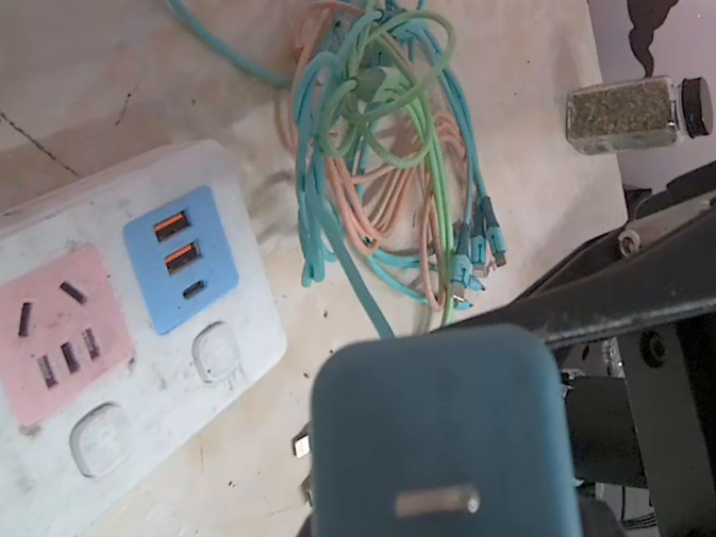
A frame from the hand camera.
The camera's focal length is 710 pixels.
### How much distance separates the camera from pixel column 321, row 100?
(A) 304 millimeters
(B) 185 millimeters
(A) 304 millimeters

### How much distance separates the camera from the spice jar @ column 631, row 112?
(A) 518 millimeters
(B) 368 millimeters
(A) 518 millimeters

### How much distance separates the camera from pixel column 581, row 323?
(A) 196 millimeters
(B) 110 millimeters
(B) 110 millimeters

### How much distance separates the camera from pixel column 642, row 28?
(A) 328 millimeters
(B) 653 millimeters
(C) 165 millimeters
(B) 653 millimeters

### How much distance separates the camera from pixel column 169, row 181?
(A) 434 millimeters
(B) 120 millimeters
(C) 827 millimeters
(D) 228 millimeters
(D) 228 millimeters

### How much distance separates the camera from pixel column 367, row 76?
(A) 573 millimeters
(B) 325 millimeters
(B) 325 millimeters

